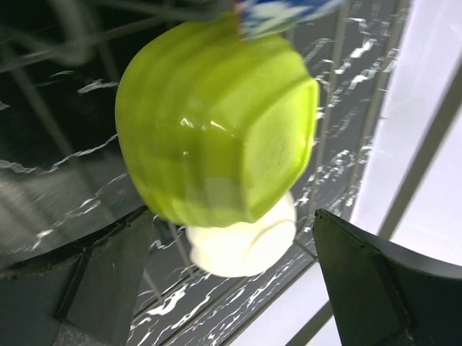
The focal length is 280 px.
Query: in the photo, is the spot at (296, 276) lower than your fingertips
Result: yes
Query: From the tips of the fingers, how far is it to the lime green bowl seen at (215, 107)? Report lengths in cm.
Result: 7 cm
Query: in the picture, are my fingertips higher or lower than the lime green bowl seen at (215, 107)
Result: lower
